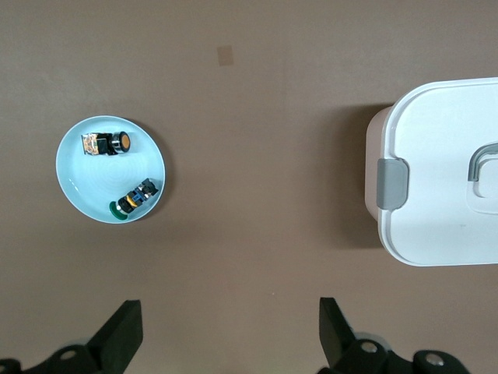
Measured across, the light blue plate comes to seven inches.
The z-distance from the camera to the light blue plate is twenty-one inches.
